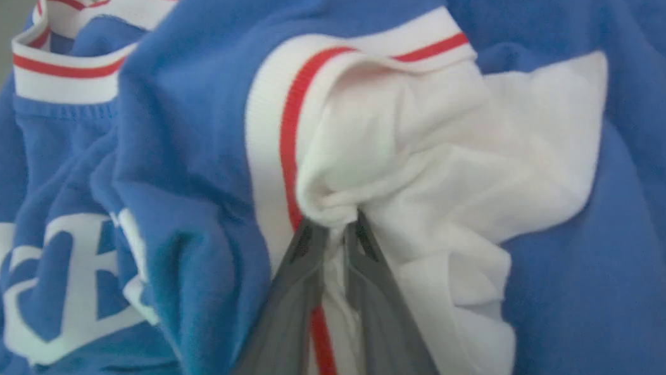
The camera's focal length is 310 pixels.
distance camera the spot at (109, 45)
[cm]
around 13.7 centimetres
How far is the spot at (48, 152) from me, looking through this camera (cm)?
around 12.4 centimetres
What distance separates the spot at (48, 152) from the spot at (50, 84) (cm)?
around 2.9 centimetres
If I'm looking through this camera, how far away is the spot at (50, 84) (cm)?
around 12.6 centimetres
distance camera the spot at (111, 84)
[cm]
around 12.8 centimetres
